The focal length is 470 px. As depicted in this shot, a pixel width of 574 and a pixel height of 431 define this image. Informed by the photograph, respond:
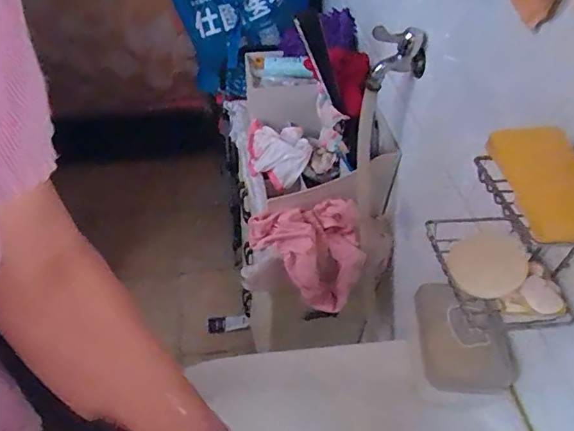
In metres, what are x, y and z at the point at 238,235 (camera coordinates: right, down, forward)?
(-0.162, 0.065, 1.534)

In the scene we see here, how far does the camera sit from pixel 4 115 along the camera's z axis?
0.23 meters

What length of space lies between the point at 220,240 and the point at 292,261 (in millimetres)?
994

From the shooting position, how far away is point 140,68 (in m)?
2.02

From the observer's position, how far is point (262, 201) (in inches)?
35.40

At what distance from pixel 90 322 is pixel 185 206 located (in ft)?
5.01

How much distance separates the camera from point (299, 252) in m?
0.79

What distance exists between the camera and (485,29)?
533mm

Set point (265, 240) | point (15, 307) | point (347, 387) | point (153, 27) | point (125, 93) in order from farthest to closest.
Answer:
point (125, 93), point (153, 27), point (265, 240), point (347, 387), point (15, 307)

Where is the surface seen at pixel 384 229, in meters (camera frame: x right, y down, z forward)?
(0.177, 0.027, 0.870)

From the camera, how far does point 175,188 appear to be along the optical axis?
6.070ft

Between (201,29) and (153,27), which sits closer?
(201,29)

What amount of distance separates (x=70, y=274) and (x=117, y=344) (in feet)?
0.20

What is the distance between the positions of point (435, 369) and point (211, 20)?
827 mm

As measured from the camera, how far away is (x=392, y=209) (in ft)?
2.73

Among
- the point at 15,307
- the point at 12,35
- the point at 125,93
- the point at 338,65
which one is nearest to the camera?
the point at 12,35

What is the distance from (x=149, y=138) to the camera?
1909mm

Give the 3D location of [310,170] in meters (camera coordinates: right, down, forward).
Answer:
(0.042, -0.081, 0.859)

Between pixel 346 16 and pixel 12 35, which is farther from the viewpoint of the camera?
pixel 346 16

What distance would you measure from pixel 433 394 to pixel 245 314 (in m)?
0.92

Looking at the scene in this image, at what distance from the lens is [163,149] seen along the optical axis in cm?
191.0

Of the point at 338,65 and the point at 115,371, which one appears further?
the point at 338,65

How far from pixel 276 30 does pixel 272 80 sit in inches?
7.63
